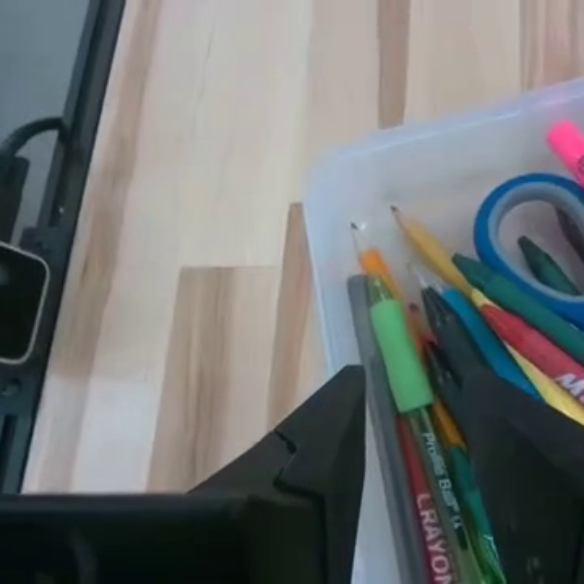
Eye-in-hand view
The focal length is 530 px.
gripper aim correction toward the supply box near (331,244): Left by 2.3 cm / up by 0.5 cm.
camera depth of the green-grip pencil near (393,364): 15.6 cm.
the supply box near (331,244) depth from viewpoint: 19.7 cm.
